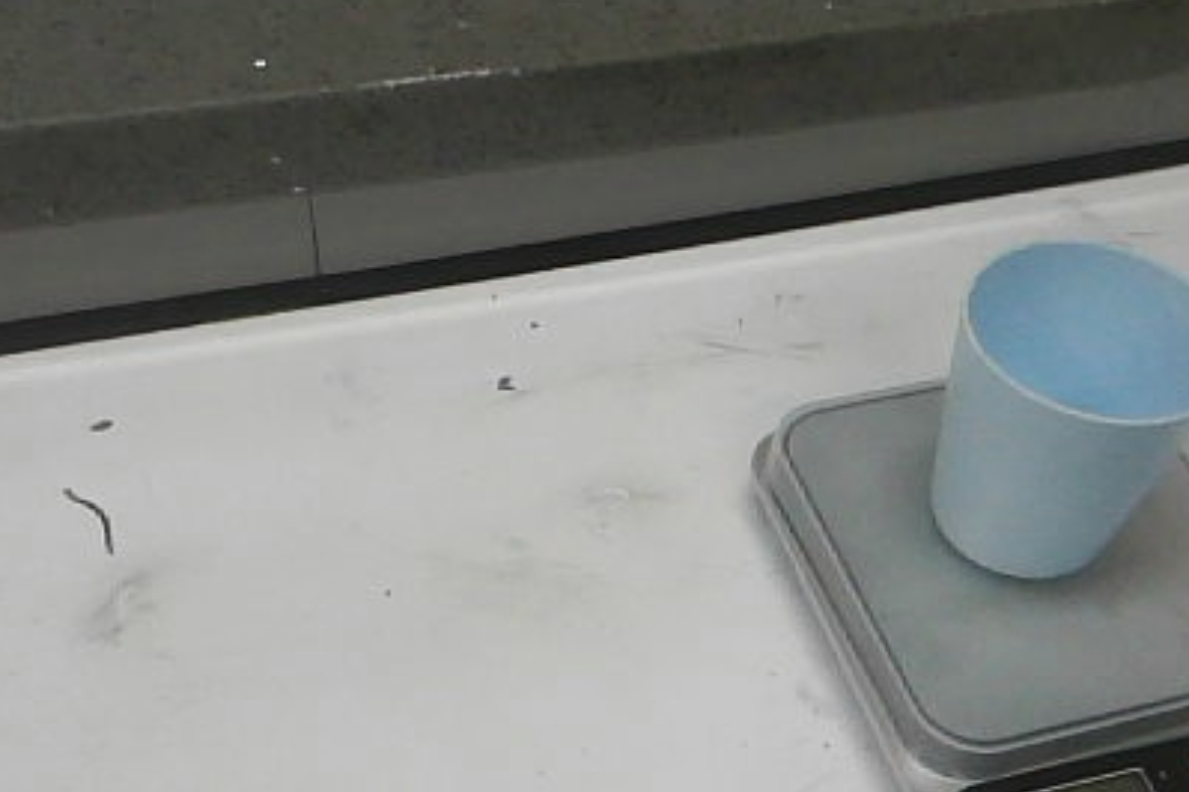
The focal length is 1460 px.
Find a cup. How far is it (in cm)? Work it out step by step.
Location: (1092, 355)
Edges: (949, 541), (1153, 262)
Apparent size = sqrt((1153 - 949)^2 + (541 - 262)^2) = 346 px
Real size ≈ 10.0 cm
Distance = focal length * real size / apparent size = 1460 * 10.0 / 346 = 42.2 cm
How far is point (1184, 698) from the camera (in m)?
0.44
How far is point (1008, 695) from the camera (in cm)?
43.3
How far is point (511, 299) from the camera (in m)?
0.58
